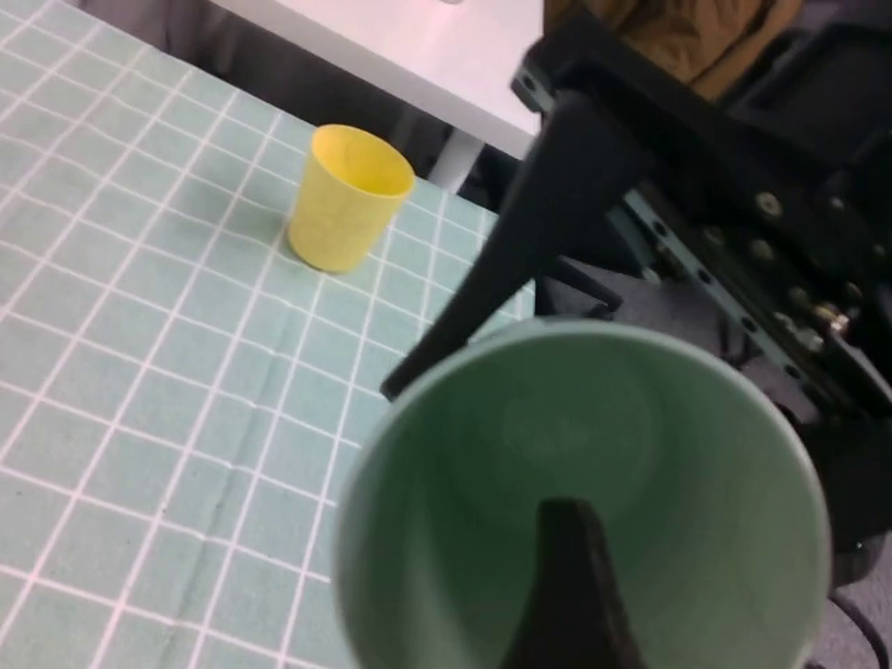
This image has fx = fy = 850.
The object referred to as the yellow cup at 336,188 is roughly 10.1 centimeters long.
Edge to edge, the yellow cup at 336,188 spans 6.5 centimeters.
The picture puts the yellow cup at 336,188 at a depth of 55.2 centimeters.
